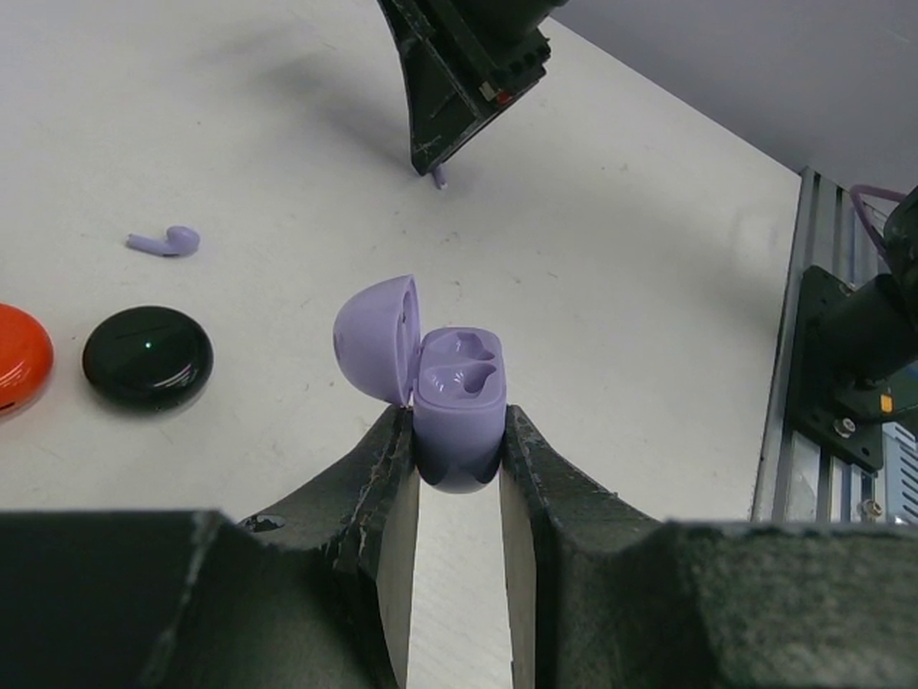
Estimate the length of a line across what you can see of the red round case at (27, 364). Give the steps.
Physical size: about 3.7 cm
Edges: (27, 313), (27, 404)
Apparent size = 404 - 313 = 91 px
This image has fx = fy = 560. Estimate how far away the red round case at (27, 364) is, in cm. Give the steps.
Depth = focal length * physical size / apparent size = 560 * 3.7 / 91 = 22.8 cm
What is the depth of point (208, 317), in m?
0.271
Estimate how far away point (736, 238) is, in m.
0.485
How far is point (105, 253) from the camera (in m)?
0.271
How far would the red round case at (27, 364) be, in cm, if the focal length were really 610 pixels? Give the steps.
Depth = focal length * physical size / apparent size = 610 * 3.7 / 91 = 24.8 cm
